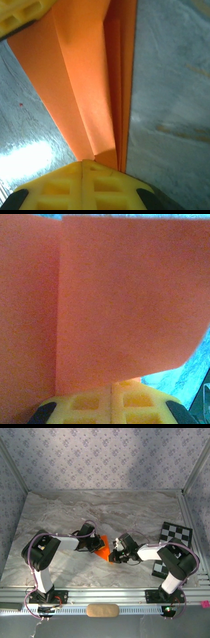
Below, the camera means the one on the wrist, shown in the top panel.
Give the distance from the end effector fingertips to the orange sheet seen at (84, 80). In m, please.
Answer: The gap is 0.048 m.
